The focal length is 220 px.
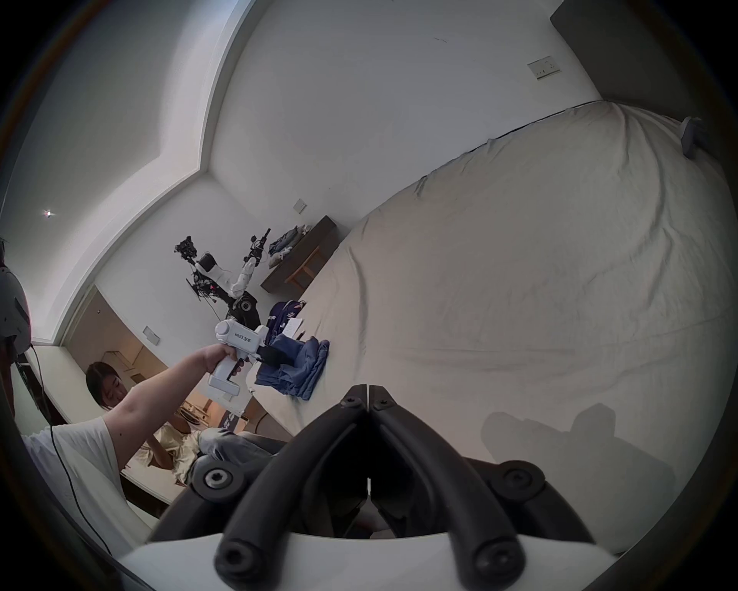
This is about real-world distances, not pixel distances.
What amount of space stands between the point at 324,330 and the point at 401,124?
4.075 ft

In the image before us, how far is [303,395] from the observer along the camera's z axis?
1.566ft

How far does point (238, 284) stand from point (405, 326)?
1.424 meters

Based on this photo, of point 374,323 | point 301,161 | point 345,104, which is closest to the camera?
point 374,323

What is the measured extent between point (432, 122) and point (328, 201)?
1069mm

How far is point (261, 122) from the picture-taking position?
1.283 meters

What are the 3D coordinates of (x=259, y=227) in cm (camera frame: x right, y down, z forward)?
(-133.5, -83.1, 236.3)

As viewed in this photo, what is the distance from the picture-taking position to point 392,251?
2.427 ft

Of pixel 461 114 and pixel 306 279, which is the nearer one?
pixel 461 114

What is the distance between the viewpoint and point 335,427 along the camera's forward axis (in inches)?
2.84

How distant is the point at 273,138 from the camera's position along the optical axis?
1.392m

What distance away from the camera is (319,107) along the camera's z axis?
109.9 centimetres

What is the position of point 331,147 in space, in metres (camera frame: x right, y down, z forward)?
(-0.274, -1.070, 1.333)

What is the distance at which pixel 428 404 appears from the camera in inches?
10.24

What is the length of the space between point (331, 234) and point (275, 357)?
1573mm

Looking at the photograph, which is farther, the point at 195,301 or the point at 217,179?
the point at 217,179

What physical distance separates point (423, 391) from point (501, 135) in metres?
1.331

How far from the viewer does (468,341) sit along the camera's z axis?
284 mm

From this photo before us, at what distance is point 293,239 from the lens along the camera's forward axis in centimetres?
189.3

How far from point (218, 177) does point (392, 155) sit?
217.3 centimetres

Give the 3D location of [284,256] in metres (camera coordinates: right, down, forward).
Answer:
(-0.690, -0.324, 1.674)

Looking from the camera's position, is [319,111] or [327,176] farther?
[327,176]

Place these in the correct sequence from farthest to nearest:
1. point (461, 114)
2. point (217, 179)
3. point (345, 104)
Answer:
point (217, 179)
point (345, 104)
point (461, 114)
